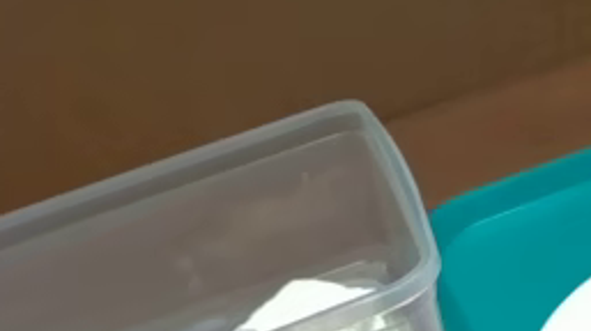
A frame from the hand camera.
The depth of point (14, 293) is 0.425 m.
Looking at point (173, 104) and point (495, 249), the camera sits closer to point (495, 249).
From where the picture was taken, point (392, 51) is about 0.605 m away.
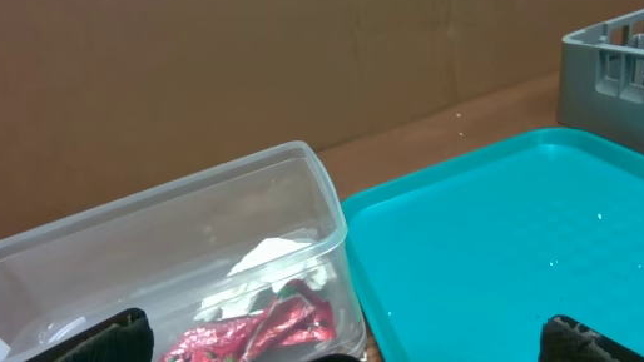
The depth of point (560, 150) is 0.440 m.
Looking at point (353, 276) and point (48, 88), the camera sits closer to point (353, 276).
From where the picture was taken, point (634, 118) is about 0.393 m away.
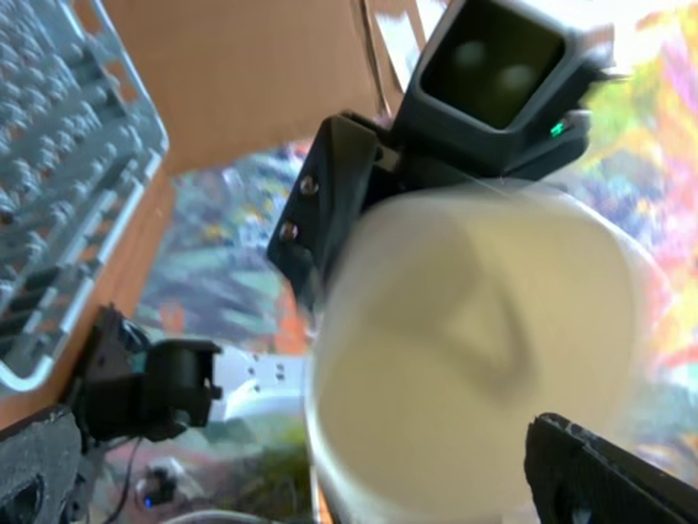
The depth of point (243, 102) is 0.837 m.
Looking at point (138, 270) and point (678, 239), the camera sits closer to point (138, 270).
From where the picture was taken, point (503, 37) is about 0.159 m away.
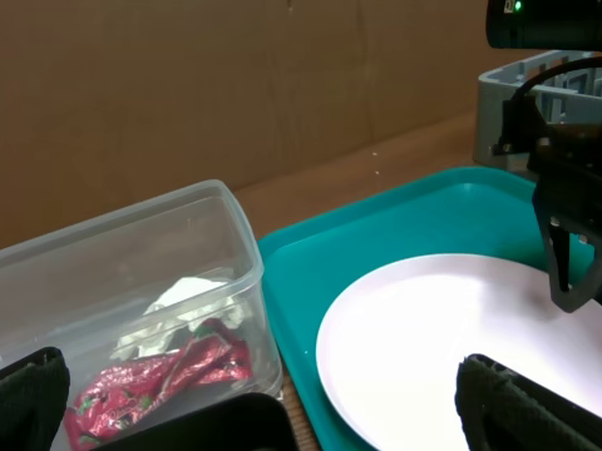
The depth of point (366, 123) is 0.648 m.
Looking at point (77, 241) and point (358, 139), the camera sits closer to point (77, 241).
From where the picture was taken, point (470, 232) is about 0.411 m away.
